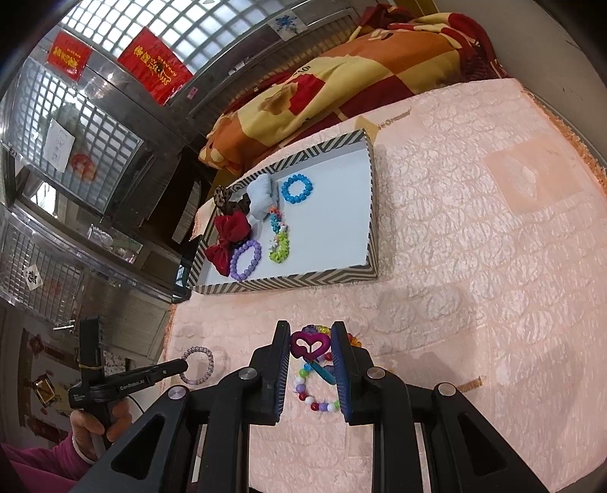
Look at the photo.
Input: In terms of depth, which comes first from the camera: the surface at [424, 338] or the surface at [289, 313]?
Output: surface at [424, 338]
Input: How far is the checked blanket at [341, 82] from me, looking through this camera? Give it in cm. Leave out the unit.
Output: 29.6
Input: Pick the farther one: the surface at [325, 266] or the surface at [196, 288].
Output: surface at [196, 288]
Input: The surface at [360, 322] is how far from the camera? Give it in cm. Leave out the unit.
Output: 22.3
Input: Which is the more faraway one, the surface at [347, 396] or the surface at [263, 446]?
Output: surface at [263, 446]
